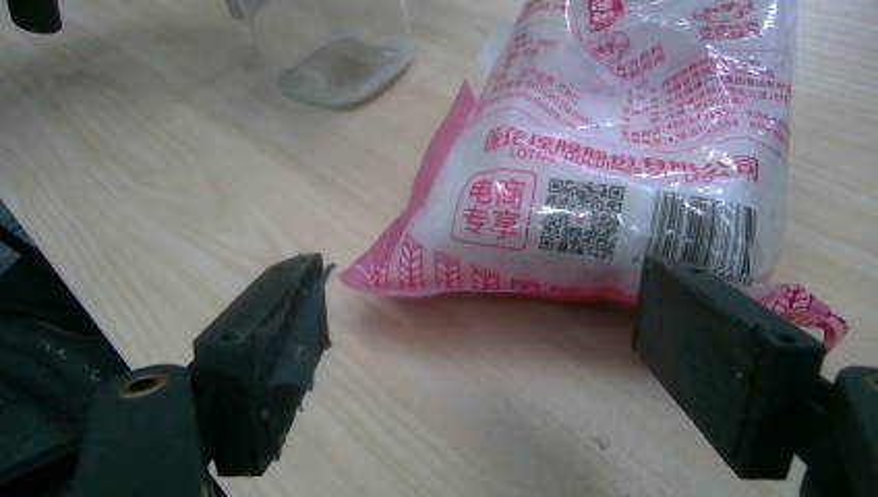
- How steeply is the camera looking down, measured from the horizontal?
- roughly 52 deg
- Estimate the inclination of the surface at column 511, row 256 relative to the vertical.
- roughly 32 deg
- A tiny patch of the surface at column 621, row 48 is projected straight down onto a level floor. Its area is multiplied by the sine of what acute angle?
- roughly 64 deg
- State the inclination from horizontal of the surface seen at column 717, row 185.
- roughly 5 deg
